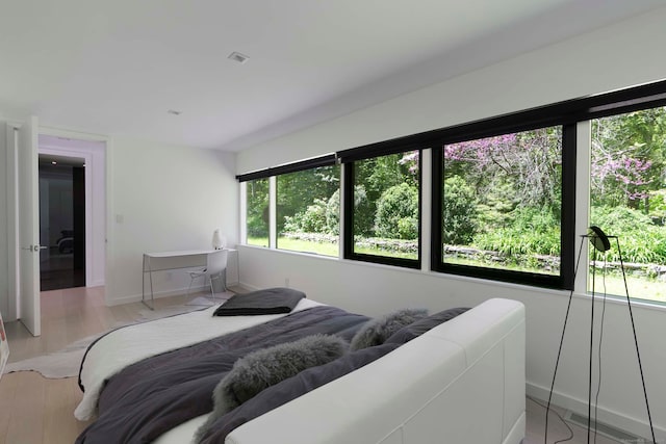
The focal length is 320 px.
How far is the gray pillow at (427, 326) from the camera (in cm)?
142.7
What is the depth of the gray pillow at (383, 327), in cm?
153.4
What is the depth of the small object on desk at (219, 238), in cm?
507.8
